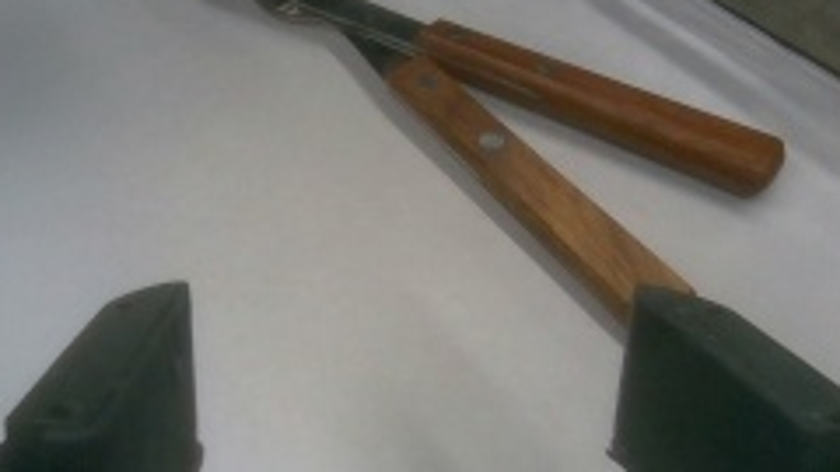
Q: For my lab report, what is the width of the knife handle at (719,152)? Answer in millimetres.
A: 14 mm
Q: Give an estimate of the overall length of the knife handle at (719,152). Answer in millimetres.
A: 96 mm
